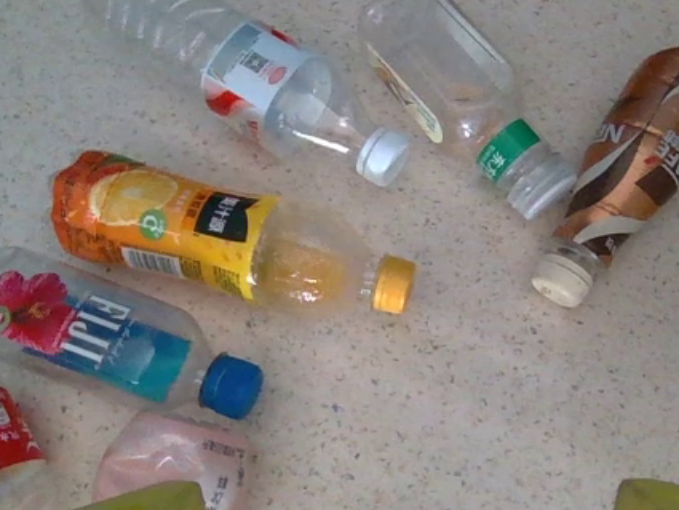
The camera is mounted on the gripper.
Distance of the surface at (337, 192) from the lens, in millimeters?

Looking through the camera, the surface at (337, 192) is about 406 millimeters away.

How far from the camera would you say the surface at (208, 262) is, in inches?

The surface at (208, 262) lies at roughly 13 inches from the camera.

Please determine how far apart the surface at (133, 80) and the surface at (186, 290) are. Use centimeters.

The distance from the surface at (133, 80) to the surface at (186, 290) is 16 centimeters.

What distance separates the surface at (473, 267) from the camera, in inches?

From the viewpoint of this photo, the surface at (473, 267) is 15 inches away.

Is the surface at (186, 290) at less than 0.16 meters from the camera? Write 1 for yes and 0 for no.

0

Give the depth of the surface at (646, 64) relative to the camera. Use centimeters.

The distance from the camera to the surface at (646, 64) is 36 centimeters.

